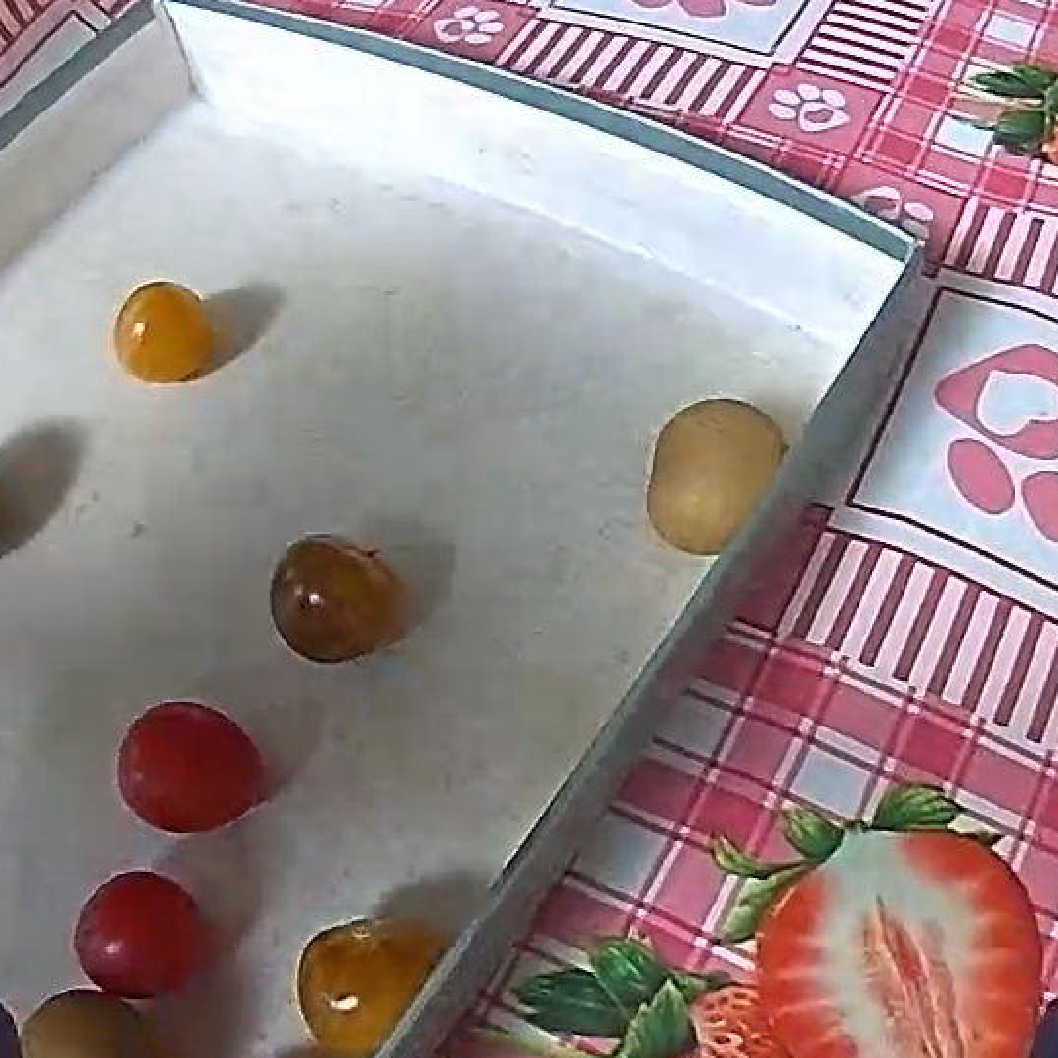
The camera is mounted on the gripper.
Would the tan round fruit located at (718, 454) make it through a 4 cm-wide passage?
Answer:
Yes.
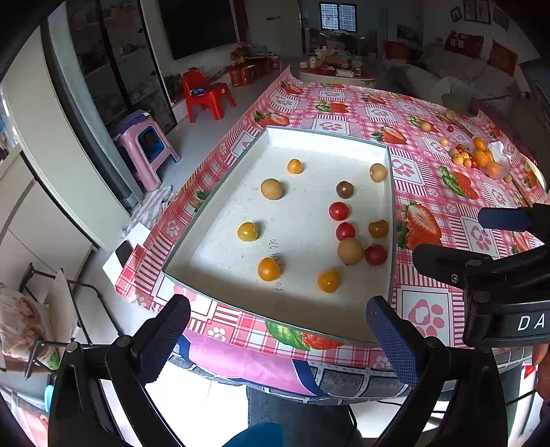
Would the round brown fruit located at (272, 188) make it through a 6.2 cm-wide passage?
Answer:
Yes.
